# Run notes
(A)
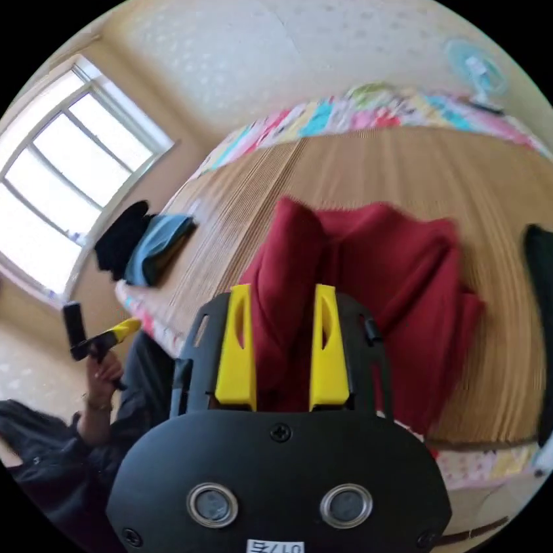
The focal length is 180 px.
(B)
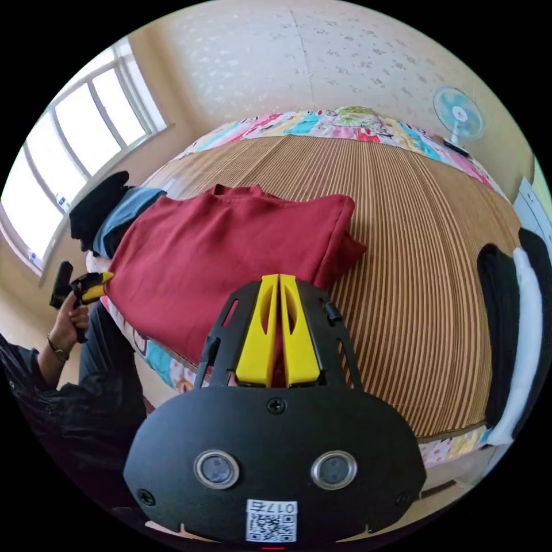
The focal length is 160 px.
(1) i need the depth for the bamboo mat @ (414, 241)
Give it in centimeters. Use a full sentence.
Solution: Along the camera's viewing axis, the bamboo mat @ (414, 241) is 19.5 cm out.
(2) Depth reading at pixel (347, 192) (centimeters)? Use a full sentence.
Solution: Pixel (347, 192) appears at a camera distance of 27.2 cm.
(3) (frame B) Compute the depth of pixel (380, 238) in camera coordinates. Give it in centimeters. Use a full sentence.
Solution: In camera coordinates, pixel (380, 238) has a depth of 21.0 cm.
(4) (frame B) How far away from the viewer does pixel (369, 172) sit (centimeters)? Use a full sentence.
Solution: Pixel (369, 172) appears at a camera distance of 29.6 cm.
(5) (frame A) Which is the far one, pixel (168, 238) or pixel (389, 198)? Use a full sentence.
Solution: Of pixel (168, 238) and pixel (389, 198), the one sitting further away is pixel (168, 238).
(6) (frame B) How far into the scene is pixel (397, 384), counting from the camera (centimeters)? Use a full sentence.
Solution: The depth of pixel (397, 384) is 12.3 cm.
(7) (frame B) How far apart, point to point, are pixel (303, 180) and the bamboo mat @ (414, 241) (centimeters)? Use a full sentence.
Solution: The vector from pixel (303, 180) to the bamboo mat @ (414, 241) has a length of 25.4 cm.
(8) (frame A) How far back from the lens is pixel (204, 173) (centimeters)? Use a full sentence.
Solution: The distance between the lens and pixel (204, 173) is 96.4 cm.
